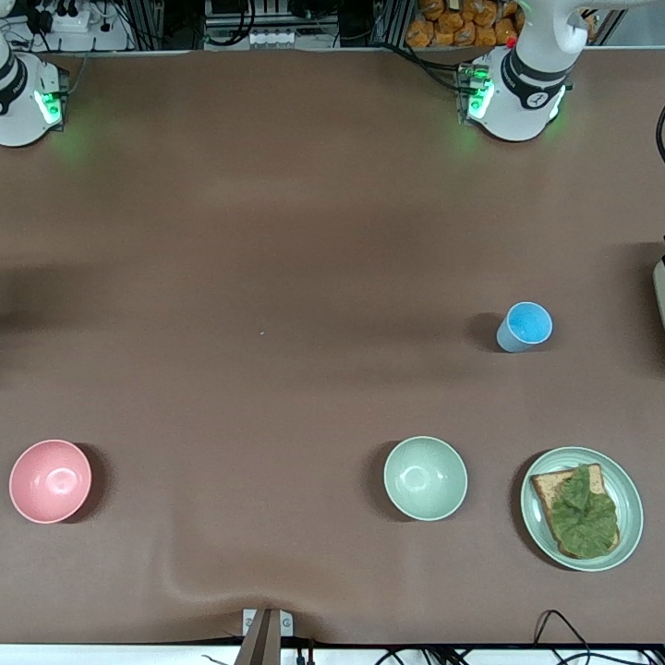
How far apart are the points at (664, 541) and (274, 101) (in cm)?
109.4
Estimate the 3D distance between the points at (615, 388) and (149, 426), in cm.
83.4
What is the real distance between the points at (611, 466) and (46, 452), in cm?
96.0
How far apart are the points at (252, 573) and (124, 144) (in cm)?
88.4
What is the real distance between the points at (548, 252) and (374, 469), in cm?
55.4
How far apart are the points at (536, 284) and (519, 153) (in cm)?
29.6
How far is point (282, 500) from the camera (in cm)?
102.3
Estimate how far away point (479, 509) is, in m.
1.010
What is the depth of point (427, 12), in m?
2.110
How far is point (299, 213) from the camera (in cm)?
120.8
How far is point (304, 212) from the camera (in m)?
1.207
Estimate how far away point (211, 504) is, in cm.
102.0
